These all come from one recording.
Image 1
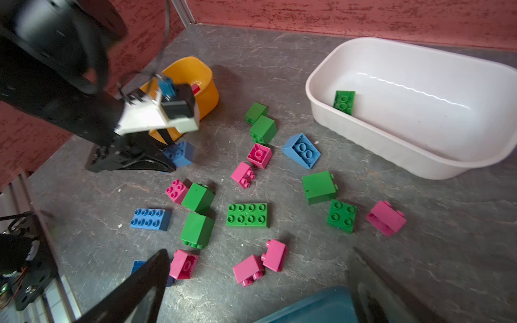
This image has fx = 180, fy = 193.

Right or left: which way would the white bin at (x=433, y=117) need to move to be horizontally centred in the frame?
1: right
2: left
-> 2: left
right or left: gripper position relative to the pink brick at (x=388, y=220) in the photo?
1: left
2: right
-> 1: left
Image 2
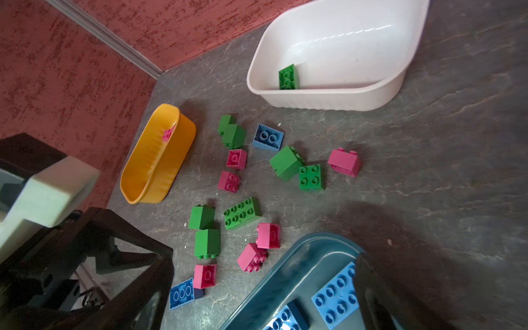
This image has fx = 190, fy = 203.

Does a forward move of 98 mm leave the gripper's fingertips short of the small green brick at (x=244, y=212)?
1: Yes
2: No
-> 1: Yes
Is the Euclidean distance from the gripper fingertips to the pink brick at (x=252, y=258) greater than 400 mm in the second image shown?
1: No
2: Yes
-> 1: No
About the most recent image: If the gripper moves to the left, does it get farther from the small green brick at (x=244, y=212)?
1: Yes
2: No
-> 2: No
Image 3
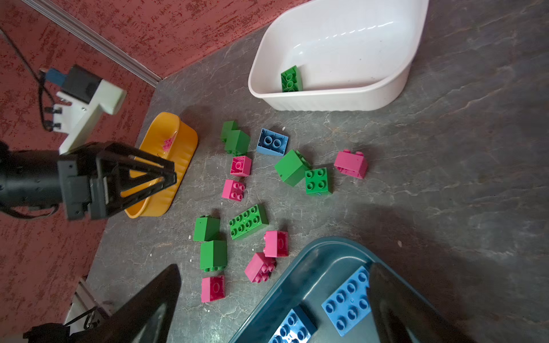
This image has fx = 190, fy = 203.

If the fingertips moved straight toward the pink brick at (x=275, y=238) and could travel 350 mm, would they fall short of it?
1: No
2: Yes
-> 1: No
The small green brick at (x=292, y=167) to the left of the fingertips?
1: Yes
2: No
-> 2: No
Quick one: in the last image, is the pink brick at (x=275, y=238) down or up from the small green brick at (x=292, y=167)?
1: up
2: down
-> 2: down
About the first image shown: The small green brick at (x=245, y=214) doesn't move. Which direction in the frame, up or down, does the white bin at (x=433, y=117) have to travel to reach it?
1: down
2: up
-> 1: down
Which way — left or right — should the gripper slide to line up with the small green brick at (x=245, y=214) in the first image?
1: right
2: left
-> 2: left
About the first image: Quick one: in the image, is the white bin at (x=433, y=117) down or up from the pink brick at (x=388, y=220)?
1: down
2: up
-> 2: up
